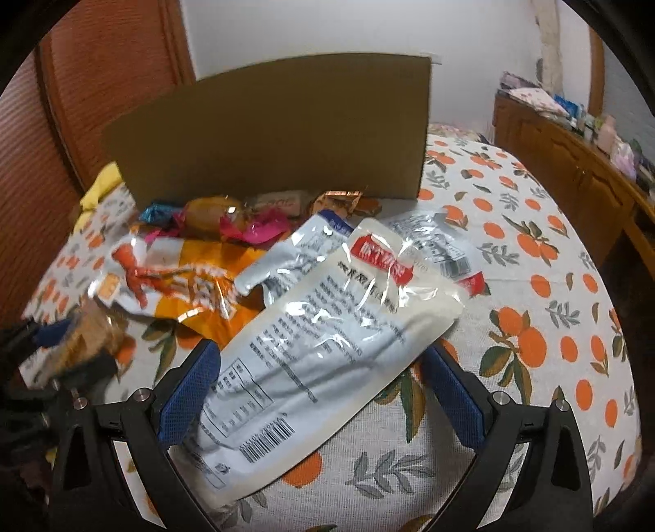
> Quick one: depth of the surface at <289, 366>, in millimetres?
102 mm
> In terms of depth, which comes first from the camera: the white pouch at <328, 340> or the surface at <211, 143>?
The white pouch at <328, 340>
> From the camera, how far is the surface at <300, 83>, in millimetres?
135 mm
> Distance from camera: which is greater, the surface at <262, 397> or the surface at <194, 245>?
The surface at <194, 245>
> I want the one farther from the camera, the surface at <419, 393> or the surface at <501, 134>.
The surface at <501, 134>
